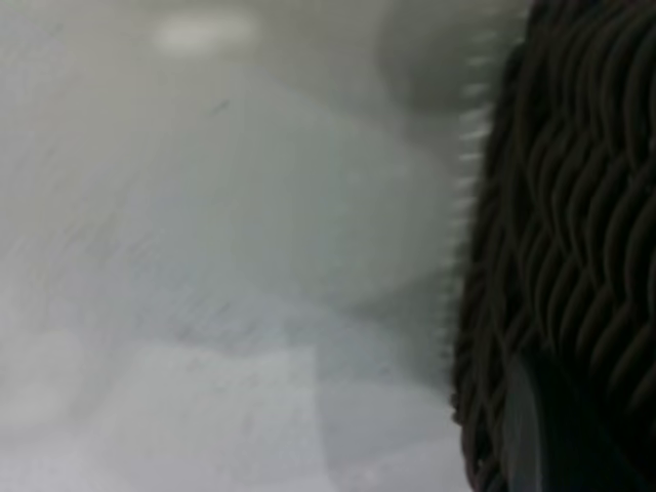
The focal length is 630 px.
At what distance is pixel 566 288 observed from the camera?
125 millimetres

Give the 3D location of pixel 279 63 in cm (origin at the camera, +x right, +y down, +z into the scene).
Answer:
(-1.3, -4.3, 14.2)

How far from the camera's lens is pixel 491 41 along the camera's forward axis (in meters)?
0.15

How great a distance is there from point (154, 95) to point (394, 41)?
5.7 centimetres

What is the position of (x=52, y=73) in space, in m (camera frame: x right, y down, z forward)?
(-0.057, -0.036, 0.128)

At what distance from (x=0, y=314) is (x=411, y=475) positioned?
0.14m

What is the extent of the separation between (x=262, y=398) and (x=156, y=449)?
32mm

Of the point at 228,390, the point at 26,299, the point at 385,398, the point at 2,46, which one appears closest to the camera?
the point at 2,46

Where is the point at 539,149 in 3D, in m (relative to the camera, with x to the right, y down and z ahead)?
(0.044, -0.023, 0.136)

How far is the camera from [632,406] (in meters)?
0.10

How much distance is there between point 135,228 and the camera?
0.15 metres

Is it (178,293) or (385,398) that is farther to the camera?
(385,398)

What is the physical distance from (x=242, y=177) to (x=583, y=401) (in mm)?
89

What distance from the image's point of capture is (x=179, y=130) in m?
0.14

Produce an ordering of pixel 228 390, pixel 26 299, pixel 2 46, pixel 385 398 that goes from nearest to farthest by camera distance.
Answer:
pixel 2 46
pixel 26 299
pixel 228 390
pixel 385 398

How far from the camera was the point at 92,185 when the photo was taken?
0.14 meters

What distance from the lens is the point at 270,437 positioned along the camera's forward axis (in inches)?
7.44

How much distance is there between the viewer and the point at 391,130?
0.520ft

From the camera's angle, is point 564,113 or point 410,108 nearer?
point 564,113

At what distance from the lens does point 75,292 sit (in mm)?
149

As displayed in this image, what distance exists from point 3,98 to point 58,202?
2.4cm

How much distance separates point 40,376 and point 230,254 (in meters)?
0.06

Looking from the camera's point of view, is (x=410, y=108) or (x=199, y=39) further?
(x=410, y=108)
